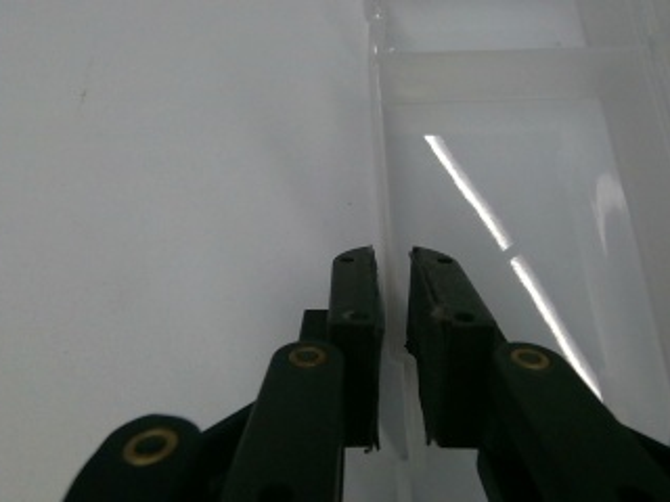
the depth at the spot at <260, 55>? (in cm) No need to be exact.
~14 cm
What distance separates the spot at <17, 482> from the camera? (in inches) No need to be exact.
~4 in
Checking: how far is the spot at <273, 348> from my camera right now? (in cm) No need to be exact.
~11 cm
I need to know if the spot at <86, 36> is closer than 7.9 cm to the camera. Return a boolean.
false
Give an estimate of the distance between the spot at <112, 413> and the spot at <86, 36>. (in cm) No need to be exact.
~11 cm
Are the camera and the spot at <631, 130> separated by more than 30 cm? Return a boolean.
false
